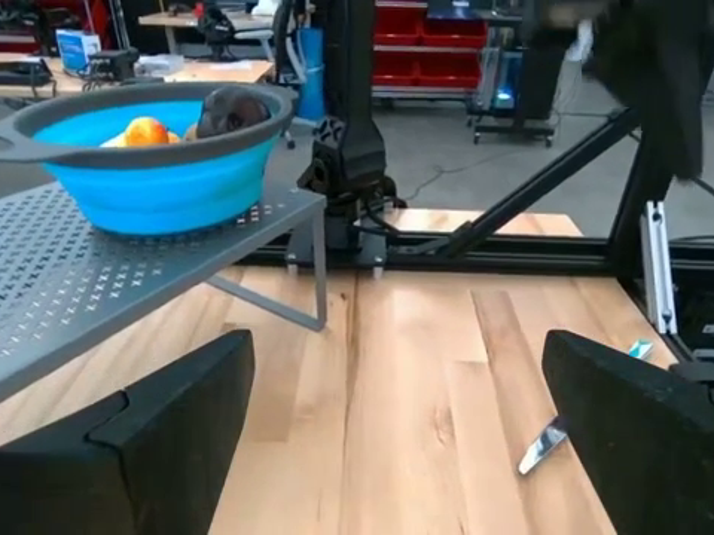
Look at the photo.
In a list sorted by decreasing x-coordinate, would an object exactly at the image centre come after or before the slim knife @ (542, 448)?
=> after
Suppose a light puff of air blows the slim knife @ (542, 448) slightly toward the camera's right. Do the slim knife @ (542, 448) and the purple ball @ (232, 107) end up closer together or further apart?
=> further apart
